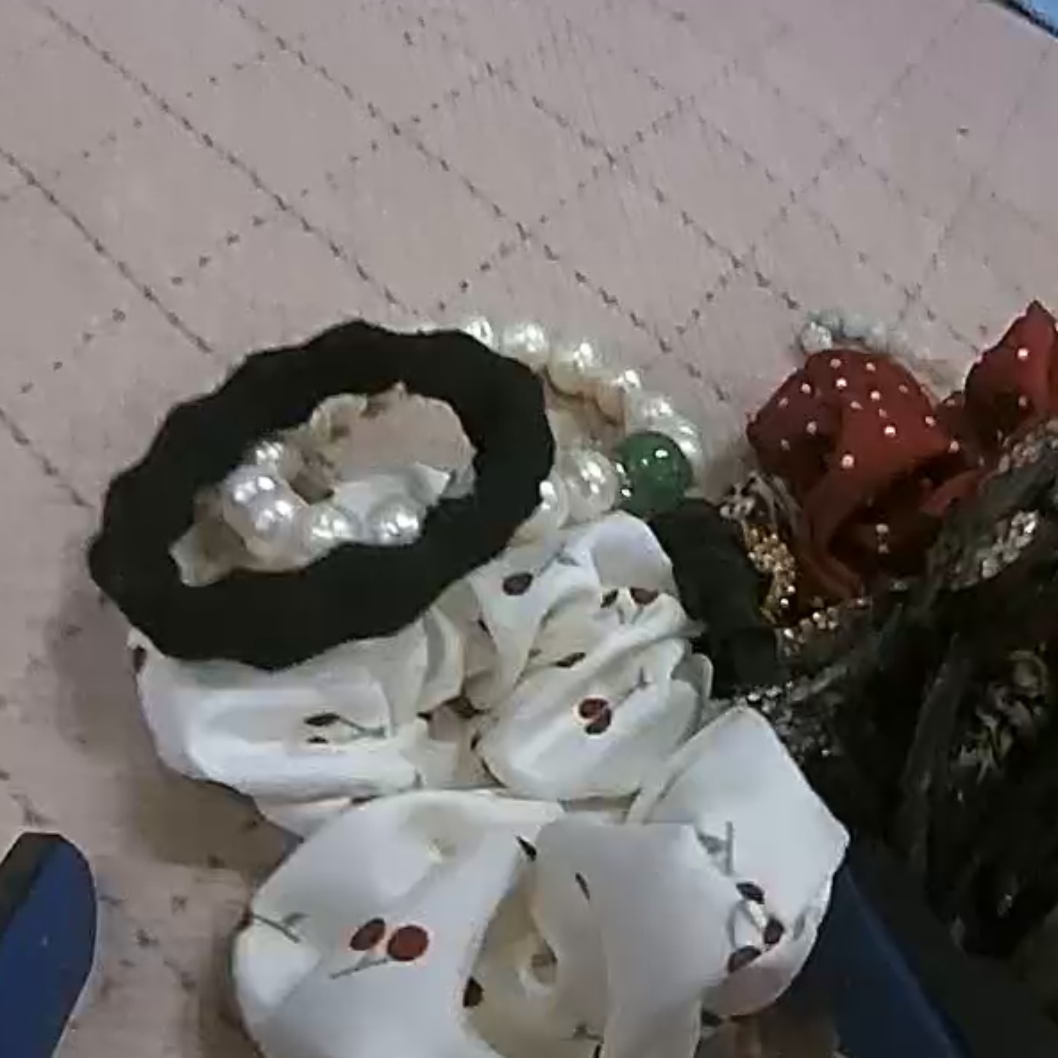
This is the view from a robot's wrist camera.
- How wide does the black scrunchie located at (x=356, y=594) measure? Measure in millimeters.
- roughly 55 millimeters
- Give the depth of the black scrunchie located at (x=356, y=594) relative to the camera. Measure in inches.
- roughly 4.6 inches
